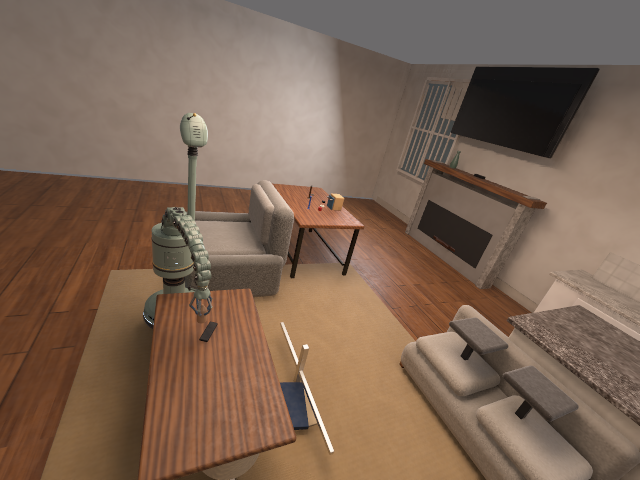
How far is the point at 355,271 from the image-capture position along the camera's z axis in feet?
13.335

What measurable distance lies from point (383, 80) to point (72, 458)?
23.128 ft

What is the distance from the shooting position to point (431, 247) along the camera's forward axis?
527.7cm

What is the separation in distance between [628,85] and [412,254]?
3.201m

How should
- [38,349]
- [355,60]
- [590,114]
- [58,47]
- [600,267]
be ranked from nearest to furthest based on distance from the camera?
[38,349], [600,267], [590,114], [58,47], [355,60]

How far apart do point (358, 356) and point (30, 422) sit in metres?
2.267

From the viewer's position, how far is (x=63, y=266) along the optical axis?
2.948 metres

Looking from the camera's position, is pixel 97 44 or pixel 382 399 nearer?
pixel 382 399

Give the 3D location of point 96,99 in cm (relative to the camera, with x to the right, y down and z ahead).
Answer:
(-352.3, -221.5, 464.6)

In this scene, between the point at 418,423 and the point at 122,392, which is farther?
the point at 418,423

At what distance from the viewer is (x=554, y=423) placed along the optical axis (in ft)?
6.586

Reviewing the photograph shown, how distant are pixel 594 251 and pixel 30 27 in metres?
7.856

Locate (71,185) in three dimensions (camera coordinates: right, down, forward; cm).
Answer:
(-387.4, -85.0, 459.5)

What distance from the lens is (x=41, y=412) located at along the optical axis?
178.2 centimetres

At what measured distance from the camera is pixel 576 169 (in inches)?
144.66

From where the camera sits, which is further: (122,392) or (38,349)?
(38,349)

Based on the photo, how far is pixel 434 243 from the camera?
5.216m

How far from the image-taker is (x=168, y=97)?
4.983 m

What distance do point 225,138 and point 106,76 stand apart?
1932 mm

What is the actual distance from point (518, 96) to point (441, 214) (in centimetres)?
194.4

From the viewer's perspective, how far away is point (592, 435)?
182.3 cm

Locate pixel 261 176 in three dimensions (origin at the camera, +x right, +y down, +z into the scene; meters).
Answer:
(-1.240, -1.346, 6.246)

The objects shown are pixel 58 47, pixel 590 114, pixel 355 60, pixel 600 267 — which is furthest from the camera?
pixel 355 60
